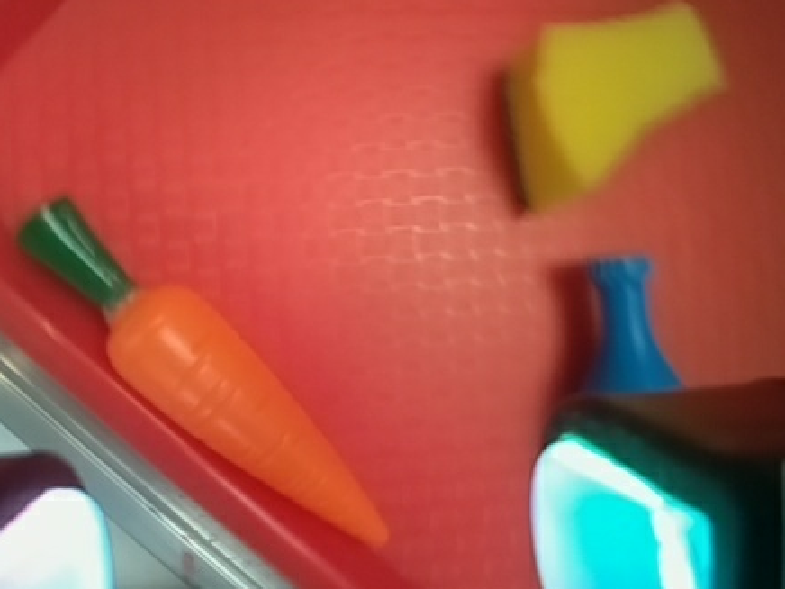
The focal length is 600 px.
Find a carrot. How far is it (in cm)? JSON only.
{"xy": [173, 350], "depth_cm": 14.0}
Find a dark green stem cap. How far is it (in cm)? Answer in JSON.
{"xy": [58, 238], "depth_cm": 13.9}
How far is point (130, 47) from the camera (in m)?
0.165
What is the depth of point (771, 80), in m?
0.185
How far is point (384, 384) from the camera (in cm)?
17.0
